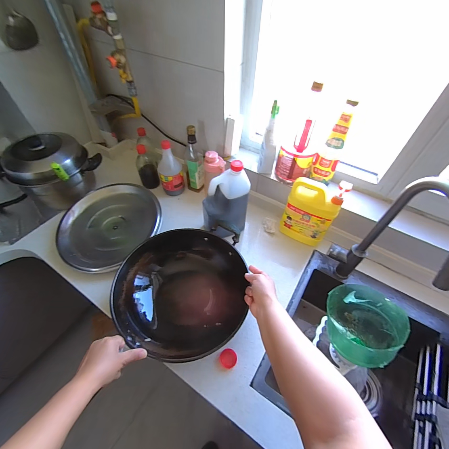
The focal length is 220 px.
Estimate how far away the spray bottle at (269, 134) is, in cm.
70.6
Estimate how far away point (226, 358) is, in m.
0.536
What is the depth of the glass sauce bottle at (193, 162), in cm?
83.6
